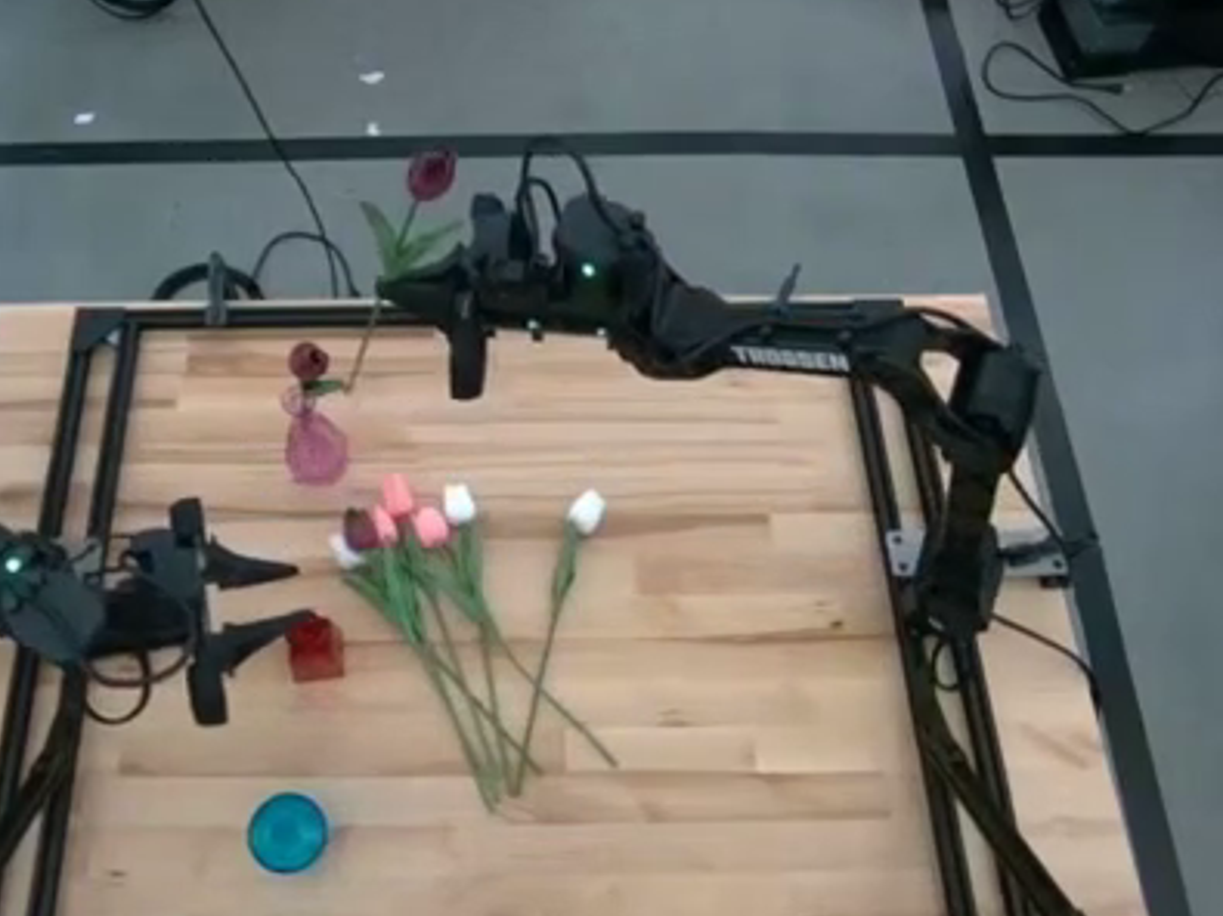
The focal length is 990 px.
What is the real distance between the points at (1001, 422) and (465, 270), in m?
0.43
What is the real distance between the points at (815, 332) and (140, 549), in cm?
54.1
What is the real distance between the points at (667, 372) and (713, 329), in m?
0.05
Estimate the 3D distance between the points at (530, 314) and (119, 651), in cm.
43.1
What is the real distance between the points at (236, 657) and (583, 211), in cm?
45.7
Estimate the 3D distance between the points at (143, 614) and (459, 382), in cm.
30.7
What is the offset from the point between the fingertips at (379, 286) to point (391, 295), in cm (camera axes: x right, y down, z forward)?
1.1, 0.9, -0.6
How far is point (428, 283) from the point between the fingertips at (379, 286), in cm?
4.3
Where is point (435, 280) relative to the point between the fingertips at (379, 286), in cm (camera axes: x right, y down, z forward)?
4.8, -0.4, -0.5
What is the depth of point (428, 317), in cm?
85.1
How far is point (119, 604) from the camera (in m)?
0.78
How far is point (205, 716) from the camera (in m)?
0.77
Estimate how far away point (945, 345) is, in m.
0.74
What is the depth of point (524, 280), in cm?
76.4
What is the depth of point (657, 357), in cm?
80.0
